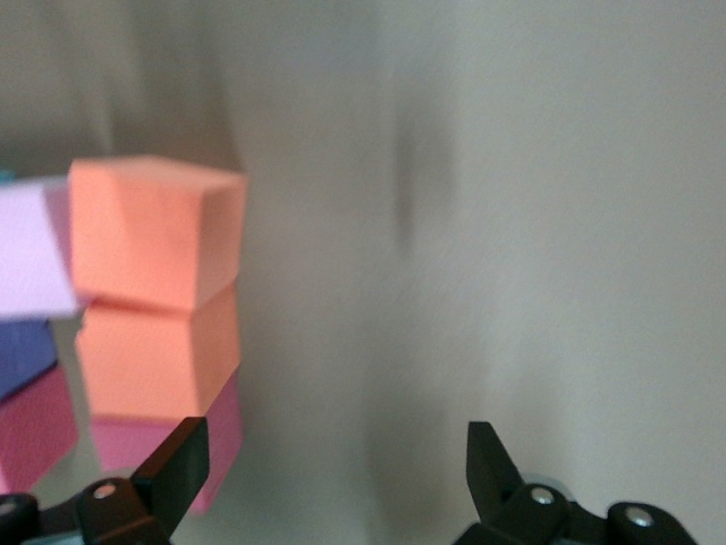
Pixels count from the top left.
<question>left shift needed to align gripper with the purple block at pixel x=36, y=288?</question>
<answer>yes</answer>
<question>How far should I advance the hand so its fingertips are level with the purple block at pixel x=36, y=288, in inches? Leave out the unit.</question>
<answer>1.8</answer>
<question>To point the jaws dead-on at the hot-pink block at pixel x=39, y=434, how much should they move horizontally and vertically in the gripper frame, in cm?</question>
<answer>19.6 left, then 4.6 down</answer>
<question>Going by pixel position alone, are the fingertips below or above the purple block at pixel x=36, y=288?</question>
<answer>below</answer>
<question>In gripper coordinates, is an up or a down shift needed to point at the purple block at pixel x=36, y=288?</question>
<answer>up</answer>
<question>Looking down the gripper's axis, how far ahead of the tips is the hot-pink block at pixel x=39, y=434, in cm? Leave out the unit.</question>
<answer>10.6</answer>
